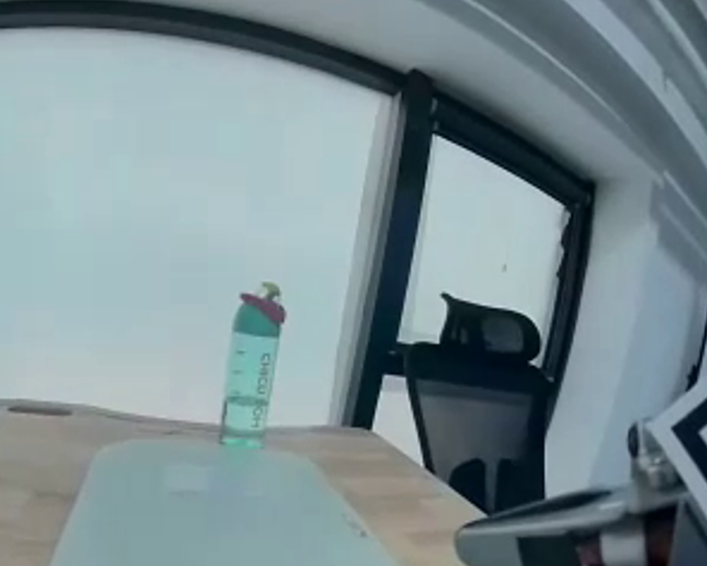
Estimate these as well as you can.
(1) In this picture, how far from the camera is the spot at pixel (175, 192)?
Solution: 901 millimetres
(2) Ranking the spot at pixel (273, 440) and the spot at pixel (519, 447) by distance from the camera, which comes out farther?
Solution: the spot at pixel (519, 447)
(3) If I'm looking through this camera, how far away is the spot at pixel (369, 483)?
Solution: 478 millimetres
